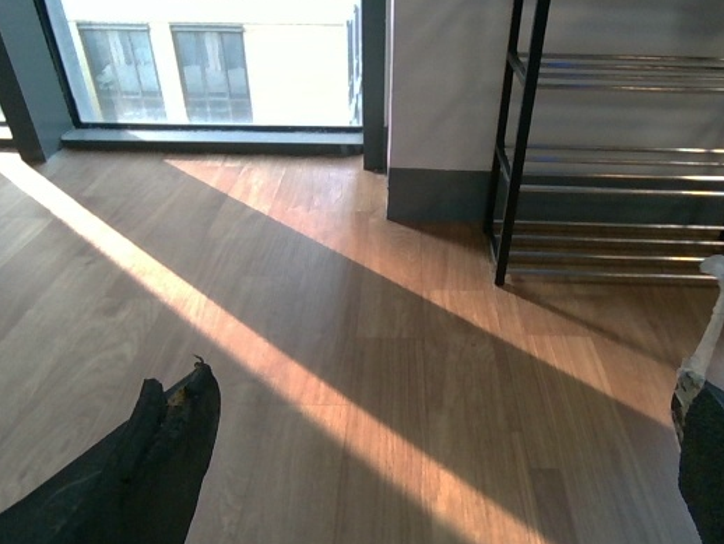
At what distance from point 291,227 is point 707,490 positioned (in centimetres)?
110.6

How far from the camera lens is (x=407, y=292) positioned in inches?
37.55

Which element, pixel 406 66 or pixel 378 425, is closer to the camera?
pixel 378 425

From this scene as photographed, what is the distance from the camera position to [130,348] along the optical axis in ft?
2.814

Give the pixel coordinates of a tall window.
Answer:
(197, 23)

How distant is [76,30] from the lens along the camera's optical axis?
1524mm

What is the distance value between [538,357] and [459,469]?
0.232 metres

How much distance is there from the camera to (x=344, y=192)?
130.5 cm

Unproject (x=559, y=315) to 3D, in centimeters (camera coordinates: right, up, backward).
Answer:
(32.1, -7.0, -89.1)

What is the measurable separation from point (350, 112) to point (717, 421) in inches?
62.24

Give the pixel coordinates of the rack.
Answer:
(657,72)

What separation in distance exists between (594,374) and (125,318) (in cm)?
73.3

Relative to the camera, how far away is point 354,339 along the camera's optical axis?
856 millimetres

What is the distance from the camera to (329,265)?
3.398 ft

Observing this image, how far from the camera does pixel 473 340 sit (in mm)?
845

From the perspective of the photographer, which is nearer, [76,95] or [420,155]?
[420,155]

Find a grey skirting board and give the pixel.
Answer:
[433, 197]

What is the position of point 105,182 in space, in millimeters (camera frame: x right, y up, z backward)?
(-627, 219, -1390)

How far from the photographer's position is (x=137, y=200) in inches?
51.15

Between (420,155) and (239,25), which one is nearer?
(420,155)
